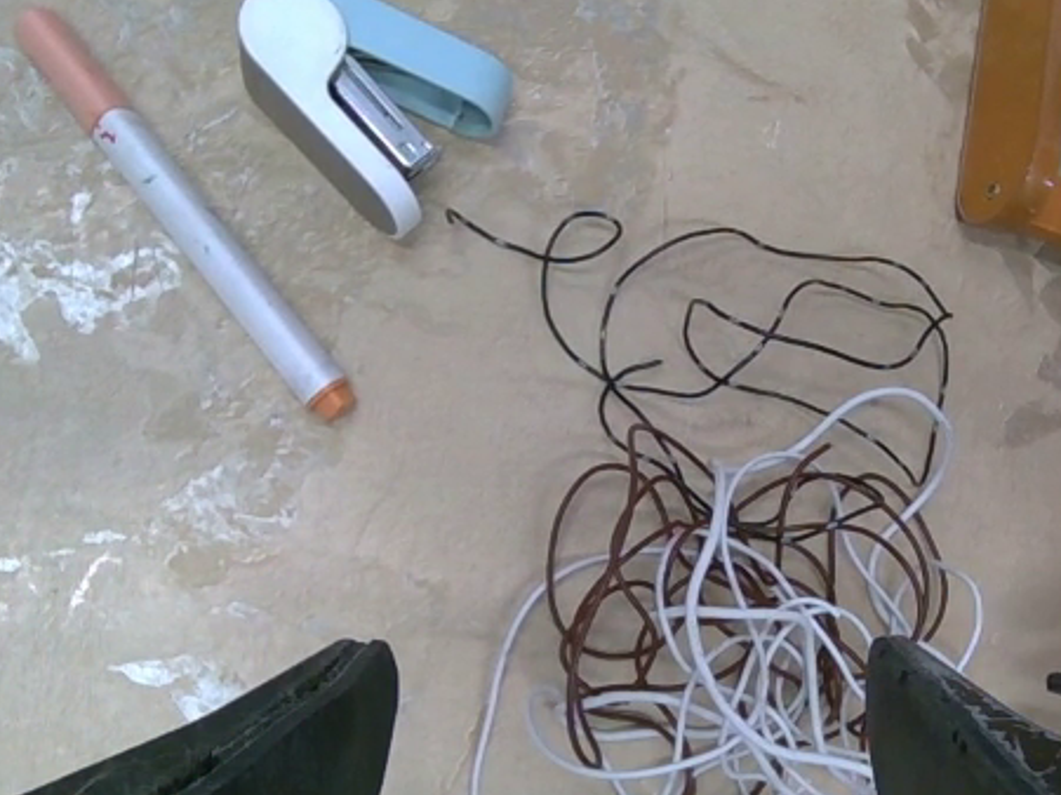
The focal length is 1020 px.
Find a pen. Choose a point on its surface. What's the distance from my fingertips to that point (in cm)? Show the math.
Where the fingertips would meet: pixel (625, 663), depth ≈ 14.8 cm
Pen: pixel (50, 45), depth ≈ 25.3 cm
Ahead = object depth - fingertip depth = 25.3 - 14.8 = 10.5 cm
Right of the fingertips ≈ -15.1 cm
Down from the fingertips ≈ -13.8 cm
Total distance = sqrt(ahead^2 + right^2 + down^2) = sqrt(10.5^2 + (-15.1)^2 + (-13.8)^2) = 23.0 cm
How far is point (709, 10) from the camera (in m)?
0.325
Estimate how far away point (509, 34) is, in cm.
30.2
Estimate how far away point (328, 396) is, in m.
0.268
